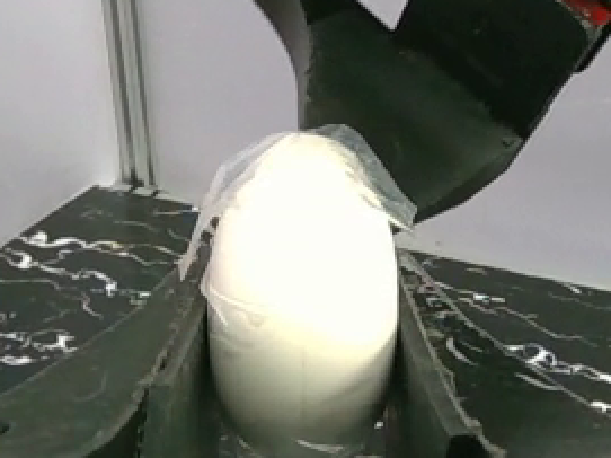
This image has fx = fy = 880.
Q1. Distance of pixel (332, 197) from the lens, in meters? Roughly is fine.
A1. 0.11 m.

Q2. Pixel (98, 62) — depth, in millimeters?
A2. 946 mm.

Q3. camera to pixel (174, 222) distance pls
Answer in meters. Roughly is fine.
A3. 0.90 m.

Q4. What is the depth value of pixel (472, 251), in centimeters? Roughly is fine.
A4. 83 cm.

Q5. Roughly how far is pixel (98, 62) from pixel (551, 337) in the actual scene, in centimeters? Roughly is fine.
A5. 55 cm.

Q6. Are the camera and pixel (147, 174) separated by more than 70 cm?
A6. Yes.

